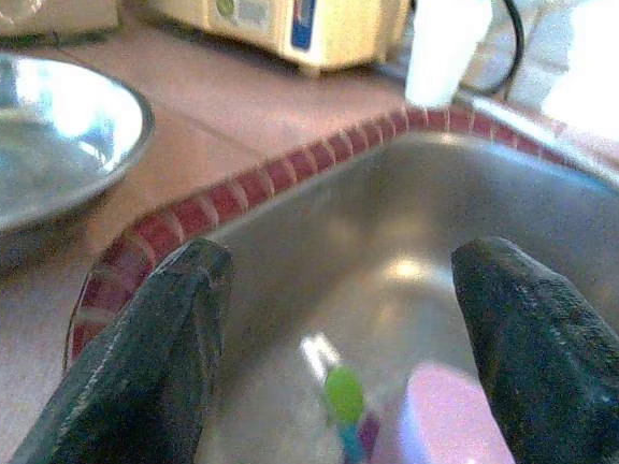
<question>camera to the spot at pixel column 573, row 367 distance pls</question>
<answer>~59 millimeters.</answer>
<question>I want to know how far the spot at pixel column 41, row 48 is from the camera.</question>
<answer>~328 millimeters.</answer>
<question>Along the viewing direction, how far away is the spot at pixel column 364, row 144?</question>
<answer>~290 millimeters.</answer>
<question>In this image, which is closer: the spot at pixel column 285, row 133 or the spot at pixel column 557, row 389?</question>
<answer>The spot at pixel column 557, row 389.</answer>
<question>Give me the depth of the spot at pixel column 360, row 184.</question>
<answer>~304 millimeters.</answer>
<question>distance camera the spot at pixel column 334, row 236</question>
<answer>~304 millimeters.</answer>
<question>Next, the distance between the spot at pixel column 573, row 367 and the spot at pixel column 41, row 48.</question>
<answer>~394 millimeters.</answer>
